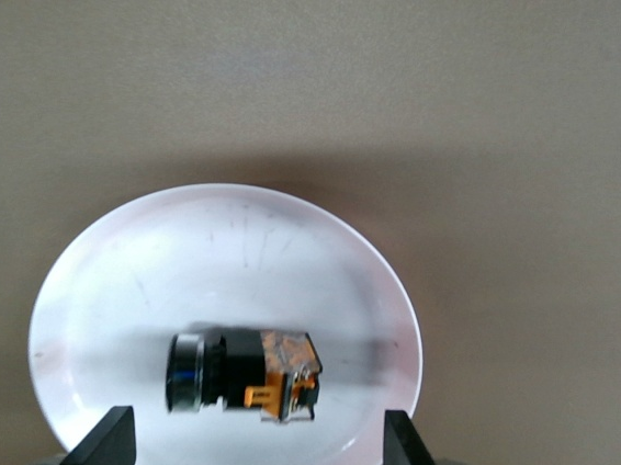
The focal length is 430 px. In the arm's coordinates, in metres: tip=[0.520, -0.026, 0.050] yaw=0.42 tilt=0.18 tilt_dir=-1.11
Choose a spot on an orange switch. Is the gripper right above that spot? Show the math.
Orange switch: pixel (243, 373)
Spot straight below the gripper: (265, 388)
Offset right in the picture ≈ -0.009 m
Offset up in the picture ≈ 0.006 m
Picture right, in the arm's axes = (cos(yaw), sin(yaw)) = (cos(0.42), sin(0.42)) = (0.913, 0.408)
Picture up, in the arm's axes = (-sin(yaw), cos(yaw)) = (-0.408, 0.913)
Move = offset right × picture right + offset up × picture up = -0.009 × (0.913, 0.408) + 0.006 × (-0.408, 0.913) = (-0.011, 0.002) m
New position = tip + move = (0.520, -0.026) + (-0.011, 0.002) = (0.509, -0.024) m
Distance to move = √((-0.011)² + 0.002²) = 0.011 m
Lined up (within 0.02 m)? 0.011 < 0.02, so yes
